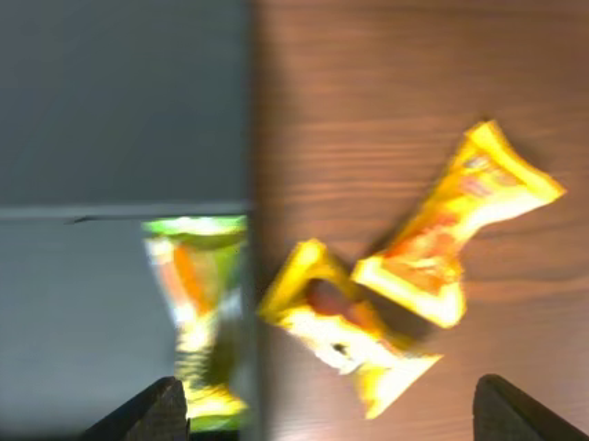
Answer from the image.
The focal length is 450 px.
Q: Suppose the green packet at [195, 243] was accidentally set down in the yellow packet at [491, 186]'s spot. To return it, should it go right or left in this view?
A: left
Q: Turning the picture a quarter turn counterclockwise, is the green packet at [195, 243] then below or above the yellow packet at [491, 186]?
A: below
